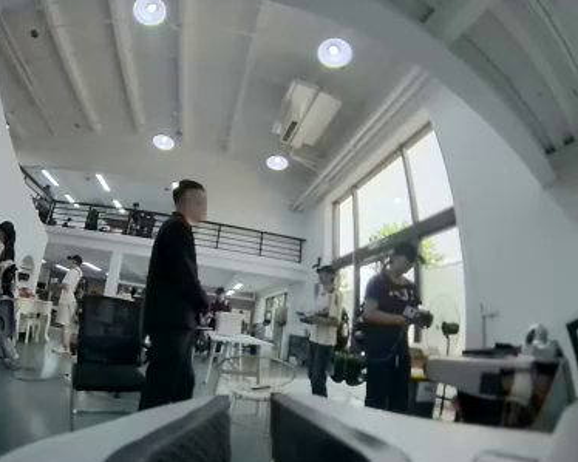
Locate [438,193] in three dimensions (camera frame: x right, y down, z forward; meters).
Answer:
(2.490, -0.686, 3.773)

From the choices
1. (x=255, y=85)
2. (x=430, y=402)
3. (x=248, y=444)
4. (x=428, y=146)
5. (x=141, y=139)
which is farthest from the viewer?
(x=141, y=139)

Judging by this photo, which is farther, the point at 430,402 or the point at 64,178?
the point at 64,178

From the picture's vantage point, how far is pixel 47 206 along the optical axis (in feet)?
15.627

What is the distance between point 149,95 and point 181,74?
1276 mm

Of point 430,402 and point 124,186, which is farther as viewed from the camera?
point 124,186

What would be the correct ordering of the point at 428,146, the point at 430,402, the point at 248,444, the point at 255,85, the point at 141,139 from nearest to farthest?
the point at 248,444 → the point at 430,402 → the point at 428,146 → the point at 255,85 → the point at 141,139

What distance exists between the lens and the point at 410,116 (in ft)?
13.455

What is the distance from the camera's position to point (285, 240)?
289.06 inches

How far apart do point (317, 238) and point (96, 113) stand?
738.9 cm

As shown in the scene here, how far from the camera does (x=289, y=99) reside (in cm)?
465.9

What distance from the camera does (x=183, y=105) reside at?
211.76 inches

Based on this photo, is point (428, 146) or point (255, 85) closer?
point (428, 146)

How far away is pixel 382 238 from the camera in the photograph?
15.643 ft

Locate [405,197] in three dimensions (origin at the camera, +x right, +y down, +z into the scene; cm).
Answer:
(224.1, -69.8, 448.3)

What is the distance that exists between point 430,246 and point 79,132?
939.7 cm

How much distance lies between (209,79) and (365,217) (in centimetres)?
487.6

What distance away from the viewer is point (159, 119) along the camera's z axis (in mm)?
5911

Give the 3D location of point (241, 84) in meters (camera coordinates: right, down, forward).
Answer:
(-0.952, -3.427, 5.068)

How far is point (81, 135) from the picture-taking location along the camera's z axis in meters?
5.536

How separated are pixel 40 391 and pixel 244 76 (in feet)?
20.640

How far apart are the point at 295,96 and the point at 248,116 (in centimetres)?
187.5

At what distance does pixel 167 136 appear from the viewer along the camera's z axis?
5037 mm
